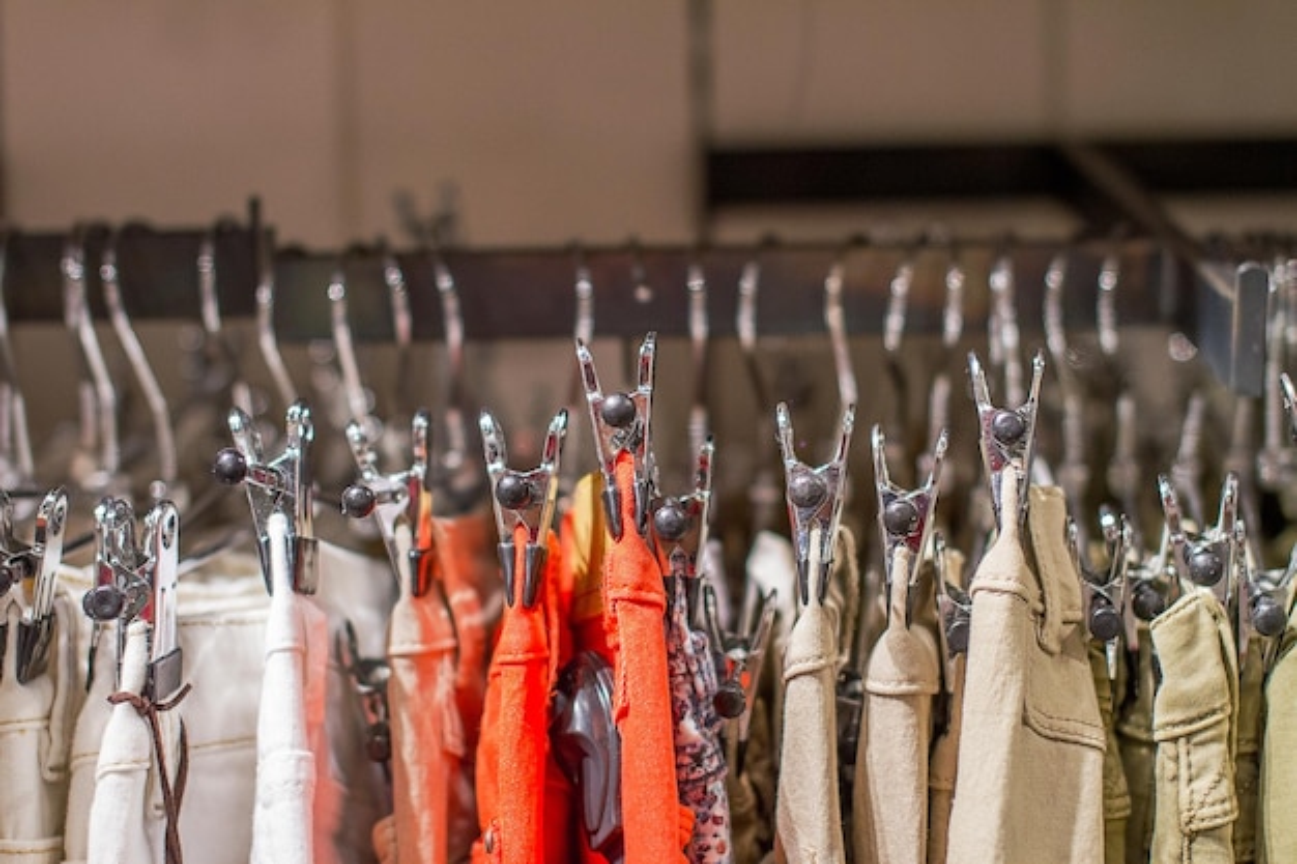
Query: How far is it from the chrome clip at (622, 434) over to point (440, 695), in inches? Leave out the unit.
Result: 4.5
Query: Please report the distance between the lens and point (519, 305). I need it in inches. Leave out the unit.
Result: 33.0
Query: What's the camera depth reading for the chrome clip at (622, 434), in inches? Leave out the unit.
Result: 26.3
